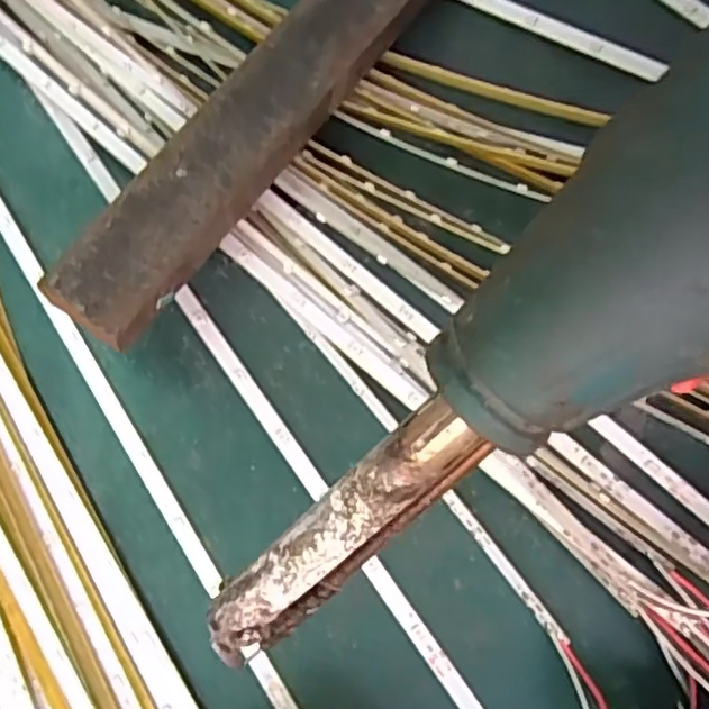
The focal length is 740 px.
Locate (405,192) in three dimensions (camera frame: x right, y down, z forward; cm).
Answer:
(1.7, -5.4, 25.6)

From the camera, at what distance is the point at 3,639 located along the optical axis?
8.82 inches

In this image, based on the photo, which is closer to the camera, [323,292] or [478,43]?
[323,292]

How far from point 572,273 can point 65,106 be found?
223 mm

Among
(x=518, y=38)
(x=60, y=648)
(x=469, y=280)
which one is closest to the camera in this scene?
(x=60, y=648)

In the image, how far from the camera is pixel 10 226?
27.0 cm

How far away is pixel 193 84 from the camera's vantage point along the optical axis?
26.5 cm

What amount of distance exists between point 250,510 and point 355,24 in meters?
0.17

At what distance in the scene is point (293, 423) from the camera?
9.80 inches

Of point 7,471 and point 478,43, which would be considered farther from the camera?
point 478,43

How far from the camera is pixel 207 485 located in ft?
0.79

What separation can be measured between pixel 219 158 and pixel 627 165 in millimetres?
153

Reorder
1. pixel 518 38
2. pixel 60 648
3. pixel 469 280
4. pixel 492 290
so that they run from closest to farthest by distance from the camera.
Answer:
pixel 492 290 < pixel 60 648 < pixel 469 280 < pixel 518 38

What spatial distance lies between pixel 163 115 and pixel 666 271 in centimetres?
20.9

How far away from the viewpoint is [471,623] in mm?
232

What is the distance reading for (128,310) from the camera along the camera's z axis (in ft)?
0.71

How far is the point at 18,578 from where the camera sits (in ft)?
0.75

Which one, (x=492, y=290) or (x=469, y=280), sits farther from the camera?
(x=469, y=280)

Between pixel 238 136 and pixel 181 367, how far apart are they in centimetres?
7.8

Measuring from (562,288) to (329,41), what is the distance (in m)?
0.17

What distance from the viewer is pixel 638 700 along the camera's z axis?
0.728ft

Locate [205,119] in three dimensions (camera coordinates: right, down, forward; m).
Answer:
(-0.048, -0.074, 0.241)

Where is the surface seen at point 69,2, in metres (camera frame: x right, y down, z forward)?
(-0.102, -0.125, 0.271)
